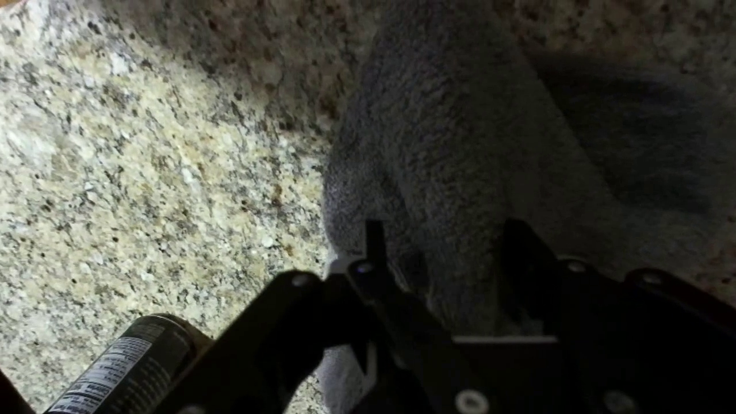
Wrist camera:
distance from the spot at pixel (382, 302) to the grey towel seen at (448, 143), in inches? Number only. 3.3
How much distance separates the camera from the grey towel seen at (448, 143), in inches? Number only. 6.5
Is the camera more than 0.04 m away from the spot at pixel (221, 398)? yes
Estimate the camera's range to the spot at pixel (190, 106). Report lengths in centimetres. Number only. 28.1
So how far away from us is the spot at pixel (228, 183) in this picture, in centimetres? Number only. 30.3
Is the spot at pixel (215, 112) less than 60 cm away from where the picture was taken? yes
